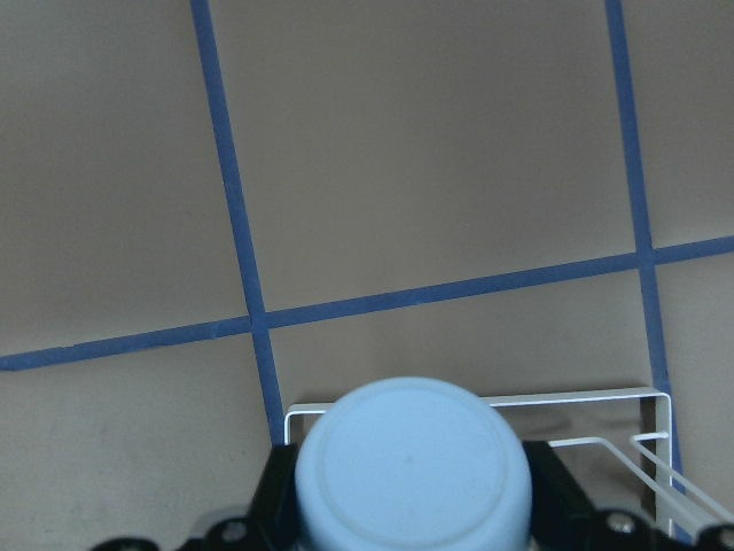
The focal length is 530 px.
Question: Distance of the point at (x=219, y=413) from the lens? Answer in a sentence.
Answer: I'd estimate 12.4 inches.

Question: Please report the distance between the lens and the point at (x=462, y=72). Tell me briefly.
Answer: 12.2 inches.

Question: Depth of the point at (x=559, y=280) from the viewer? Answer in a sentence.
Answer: It's roughly 12.6 inches from the lens.

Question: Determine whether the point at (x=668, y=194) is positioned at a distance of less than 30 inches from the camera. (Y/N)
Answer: Y.

